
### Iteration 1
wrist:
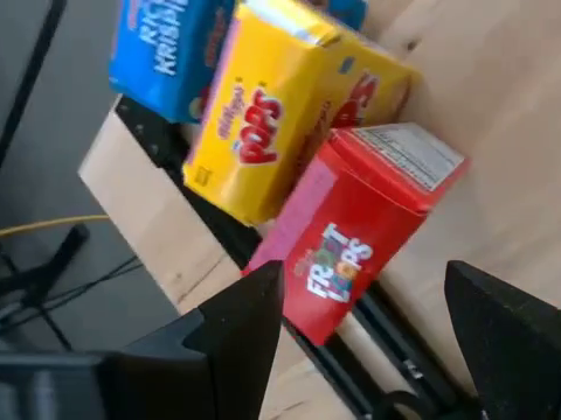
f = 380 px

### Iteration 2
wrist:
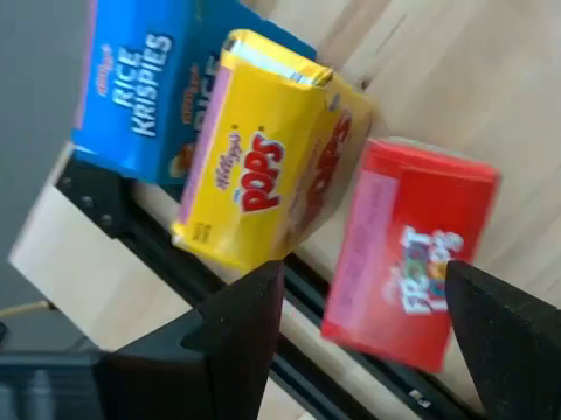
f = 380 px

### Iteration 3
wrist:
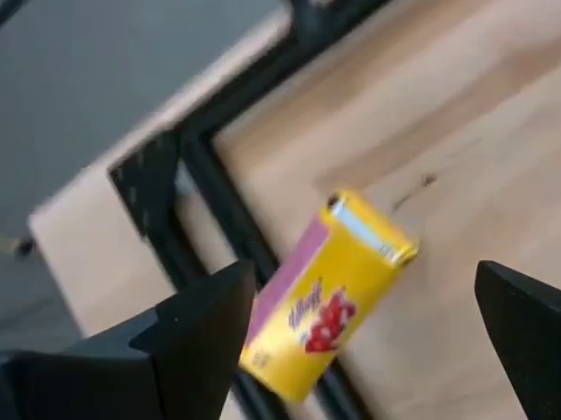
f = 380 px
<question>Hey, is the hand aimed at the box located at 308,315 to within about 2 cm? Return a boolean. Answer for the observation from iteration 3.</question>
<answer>false</answer>
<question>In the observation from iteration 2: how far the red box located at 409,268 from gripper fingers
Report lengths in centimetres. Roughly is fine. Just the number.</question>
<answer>2</answer>
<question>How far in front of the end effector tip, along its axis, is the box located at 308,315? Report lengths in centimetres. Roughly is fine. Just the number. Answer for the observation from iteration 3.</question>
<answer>2</answer>
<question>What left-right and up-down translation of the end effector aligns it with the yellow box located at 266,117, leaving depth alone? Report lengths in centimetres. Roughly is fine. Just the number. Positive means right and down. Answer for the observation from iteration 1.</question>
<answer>-3, -4</answer>
